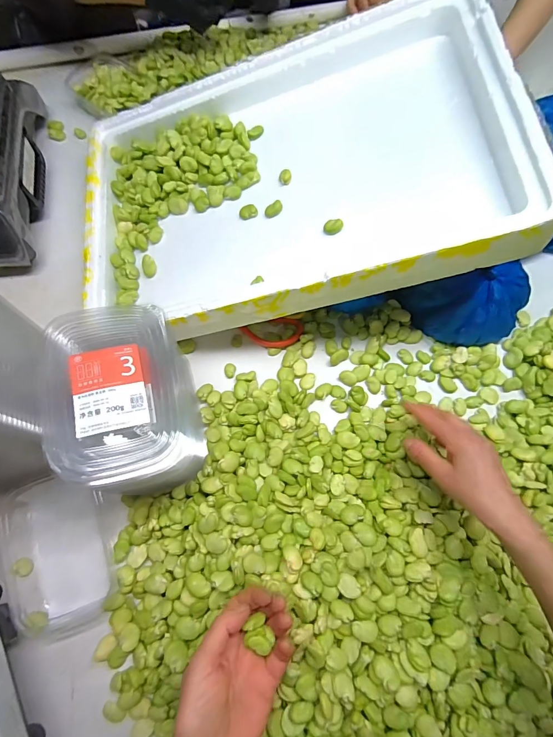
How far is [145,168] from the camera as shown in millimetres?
545

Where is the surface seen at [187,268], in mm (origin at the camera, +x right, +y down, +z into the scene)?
(-119, -130, 493)

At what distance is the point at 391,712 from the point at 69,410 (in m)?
0.401

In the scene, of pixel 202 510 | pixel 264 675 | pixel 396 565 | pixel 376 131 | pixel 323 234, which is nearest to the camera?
pixel 264 675

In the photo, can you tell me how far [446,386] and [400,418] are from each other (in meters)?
0.086

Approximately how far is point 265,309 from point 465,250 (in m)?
0.209

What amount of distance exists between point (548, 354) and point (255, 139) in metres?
0.492

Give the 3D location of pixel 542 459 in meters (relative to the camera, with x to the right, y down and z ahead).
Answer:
(0.319, 0.112, 0.432)

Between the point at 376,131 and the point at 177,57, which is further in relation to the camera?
the point at 177,57

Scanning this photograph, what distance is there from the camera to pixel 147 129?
568 millimetres

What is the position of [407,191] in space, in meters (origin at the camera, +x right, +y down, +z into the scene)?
(0.156, -0.208, 0.452)

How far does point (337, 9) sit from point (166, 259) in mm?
630

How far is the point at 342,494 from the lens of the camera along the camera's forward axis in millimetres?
418

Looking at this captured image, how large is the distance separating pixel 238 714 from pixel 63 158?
2.547 ft

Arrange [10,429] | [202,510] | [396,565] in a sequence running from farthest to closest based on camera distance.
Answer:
[202,510] → [396,565] → [10,429]

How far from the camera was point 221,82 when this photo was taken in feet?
1.730

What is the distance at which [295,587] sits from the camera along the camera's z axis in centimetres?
35.3

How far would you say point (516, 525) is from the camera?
0.303m

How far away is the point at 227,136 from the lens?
0.525m

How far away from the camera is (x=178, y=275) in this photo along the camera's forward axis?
0.493 m

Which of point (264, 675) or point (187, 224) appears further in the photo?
point (187, 224)

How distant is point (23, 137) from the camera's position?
0.536 meters

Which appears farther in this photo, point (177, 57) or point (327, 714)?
point (177, 57)
